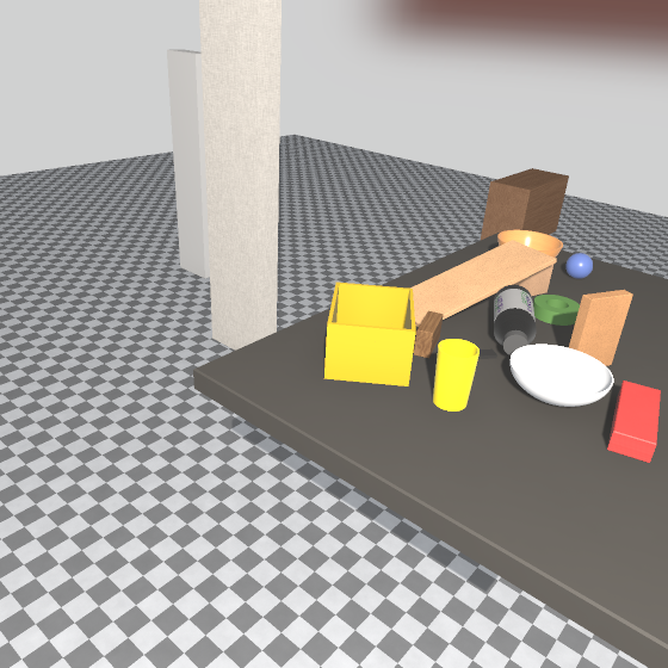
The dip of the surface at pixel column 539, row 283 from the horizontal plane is 90 deg.
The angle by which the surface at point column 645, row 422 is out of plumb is 90 deg.
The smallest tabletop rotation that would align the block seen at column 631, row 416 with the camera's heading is 26 deg.
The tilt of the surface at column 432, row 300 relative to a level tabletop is 14 deg.
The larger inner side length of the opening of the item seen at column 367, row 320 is 4 inches.
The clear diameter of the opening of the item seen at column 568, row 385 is 4 inches.
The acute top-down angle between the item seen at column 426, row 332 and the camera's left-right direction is 69 deg.
